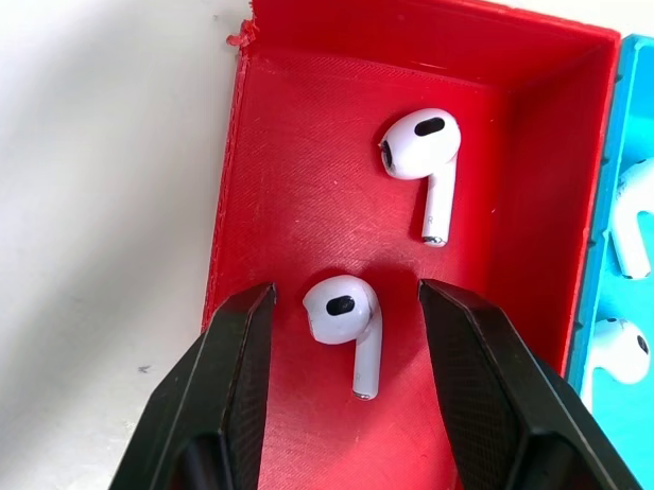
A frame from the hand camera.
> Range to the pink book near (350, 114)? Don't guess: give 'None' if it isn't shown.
None
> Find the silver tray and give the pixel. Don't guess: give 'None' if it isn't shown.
None
> Tell me how far into the scene the red plastic tray near (297, 202) sits, measured from the camera. Don't guess: give 'None' if it isn't shown.
Approximately 11 centimeters.
